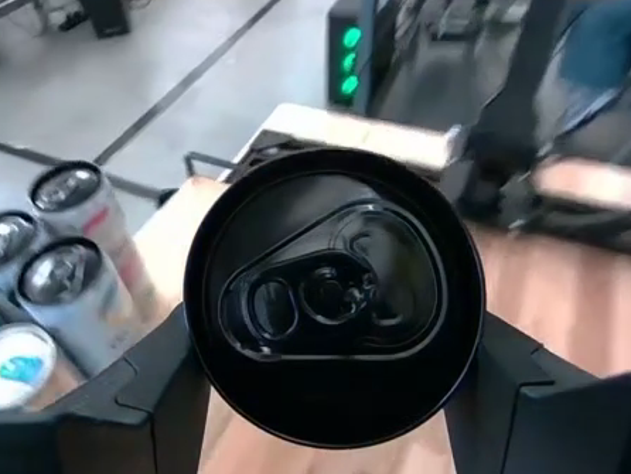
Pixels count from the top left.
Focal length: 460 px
width (the lid at column 336, row 293) (mm):
54
